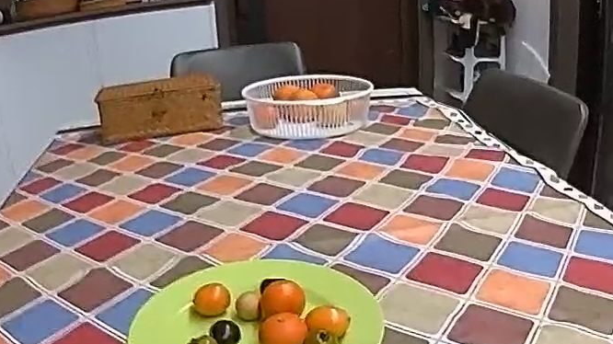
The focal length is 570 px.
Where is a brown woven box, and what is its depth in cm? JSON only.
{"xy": [165, 105], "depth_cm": 110.6}
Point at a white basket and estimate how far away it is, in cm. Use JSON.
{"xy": [303, 118], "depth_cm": 102.0}
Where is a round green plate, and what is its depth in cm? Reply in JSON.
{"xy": [165, 325], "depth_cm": 49.9}
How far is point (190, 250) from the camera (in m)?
0.660
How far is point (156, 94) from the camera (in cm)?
109.7
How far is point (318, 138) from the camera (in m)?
1.042
